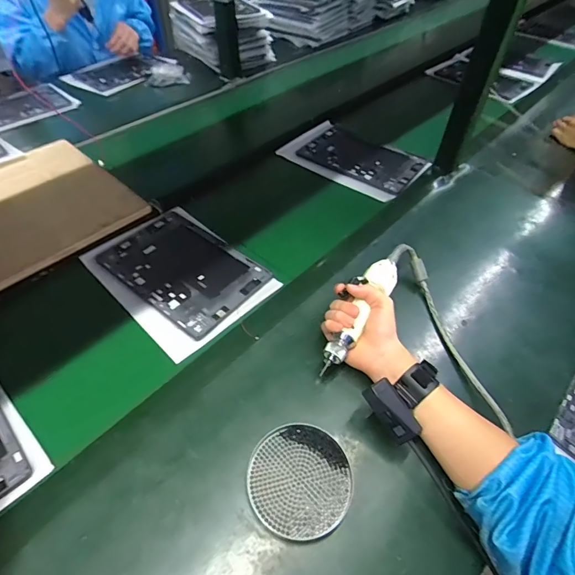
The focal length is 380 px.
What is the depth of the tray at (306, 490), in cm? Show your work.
Edge pixels: (299, 423), (299, 542)
Actual span: about 13.3 cm
Span in the image = 542 - 423 = 119 px
Distance = focal length * actual span / span in the image = 380 * 13.3 / 119 = 42.5 cm
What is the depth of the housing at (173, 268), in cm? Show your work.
Edge pixels: (95, 257), (272, 276)
Actual span: about 29.2 cm
Span in the image = sqrt((272 - 95)^2 + (276 - 257)^2) = 178 px
Distance = focal length * actual span / span in the image = 380 * 29.2 / 178 = 62.3 cm
